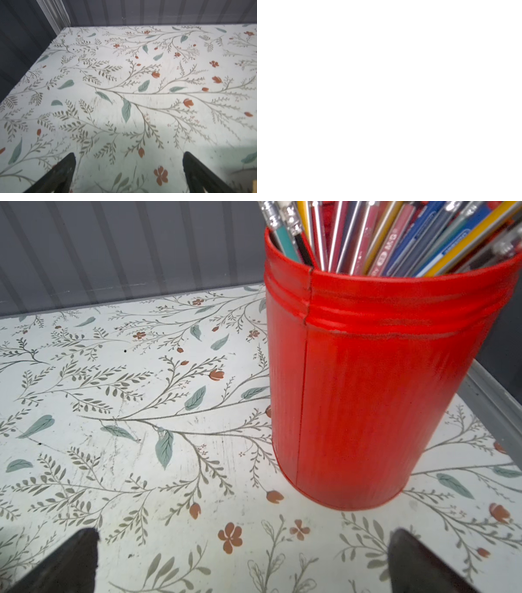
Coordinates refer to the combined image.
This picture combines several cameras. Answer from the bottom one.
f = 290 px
claw alignment to the red pencil cup near (382, 375) - right 2.4 in, then up 1.3 in
fingertip approach offset of the red pencil cup near (382, 375) - 1.9 in
